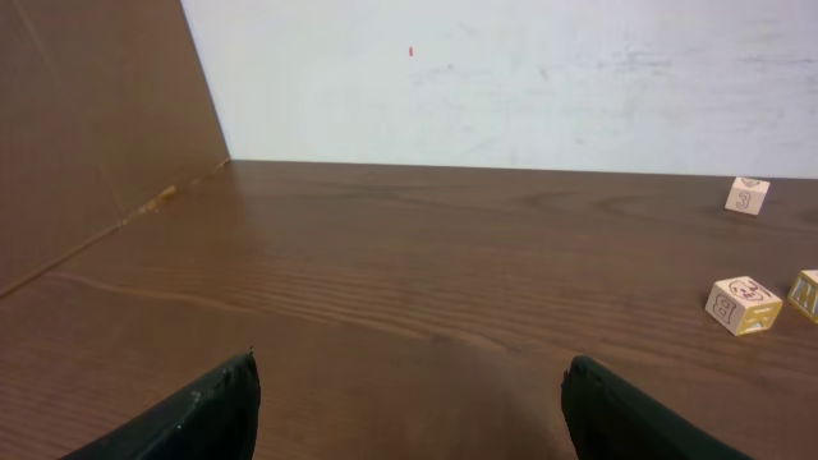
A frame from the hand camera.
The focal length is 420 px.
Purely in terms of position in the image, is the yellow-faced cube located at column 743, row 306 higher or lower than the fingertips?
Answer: higher
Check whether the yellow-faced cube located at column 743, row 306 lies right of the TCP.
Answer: yes
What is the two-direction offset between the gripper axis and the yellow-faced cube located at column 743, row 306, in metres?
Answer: 0.240 metres to the right; 0.107 metres down
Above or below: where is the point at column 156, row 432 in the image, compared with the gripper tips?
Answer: below
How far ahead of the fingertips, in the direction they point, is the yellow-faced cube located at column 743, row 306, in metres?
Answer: 0.173 metres
